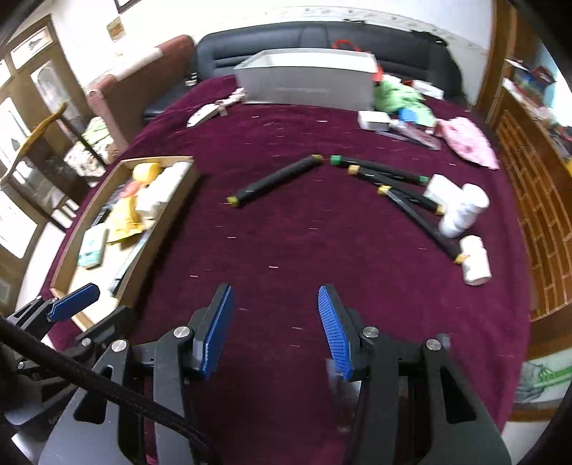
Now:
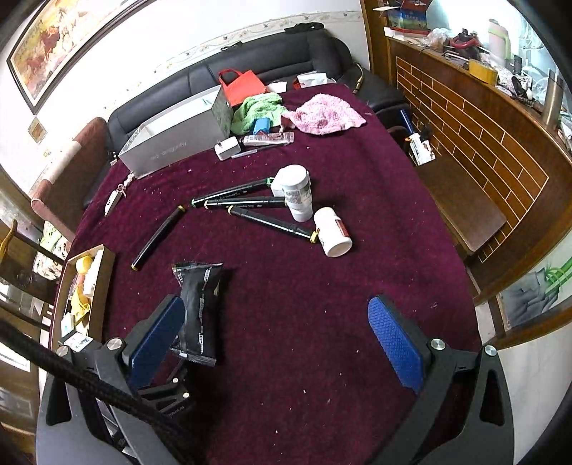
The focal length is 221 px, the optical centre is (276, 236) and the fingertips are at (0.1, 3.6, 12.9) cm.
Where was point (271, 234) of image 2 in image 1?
[418, 236]
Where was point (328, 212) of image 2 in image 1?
[478, 242]
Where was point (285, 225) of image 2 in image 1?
[436, 234]
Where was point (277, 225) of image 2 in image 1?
[430, 230]
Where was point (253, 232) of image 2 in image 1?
[403, 226]
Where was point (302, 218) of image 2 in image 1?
[452, 234]
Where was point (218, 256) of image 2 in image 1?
[359, 234]
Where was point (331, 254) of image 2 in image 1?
[469, 282]
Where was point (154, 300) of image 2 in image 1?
[257, 256]
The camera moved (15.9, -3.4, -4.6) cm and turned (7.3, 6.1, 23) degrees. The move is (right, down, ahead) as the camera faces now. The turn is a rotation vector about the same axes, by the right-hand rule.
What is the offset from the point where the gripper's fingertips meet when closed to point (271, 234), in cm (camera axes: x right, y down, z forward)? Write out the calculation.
In image 1: (418, 236)
Lens distortion: too large to triangulate
Depth by eye ≈ 30.6 cm
Right of the camera = (x - centre x) * depth / focal length = (271 - 276) * 30.6 / 221 = -0.7 cm
Down from the camera = (y - centre y) * depth / focal length = (234 - 236) * 30.6 / 221 = -0.3 cm
Offset = (right, down, depth) - fingertips = (-0.7, -0.3, 30.6) - (0.1, 3.6, 12.9) = (-0.8, -3.9, 17.7) cm
Between the fingers? no
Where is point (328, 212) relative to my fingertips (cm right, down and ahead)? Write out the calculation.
In image 1: (478, 242)
Lens distortion: too large to triangulate
Depth by eye ≈ 26.4 cm
Right of the camera = (x - centre x) * depth / focal length = (328 - 276) * 26.4 / 221 = 6.2 cm
Down from the camera = (y - centre y) * depth / focal length = (212 - 236) * 26.4 / 221 = -2.9 cm
Offset = (right, down, depth) - fingertips = (6.2, -2.9, 26.4) - (0.1, 3.6, 12.9) = (6.1, -6.5, 13.5) cm
Between the fingers? no
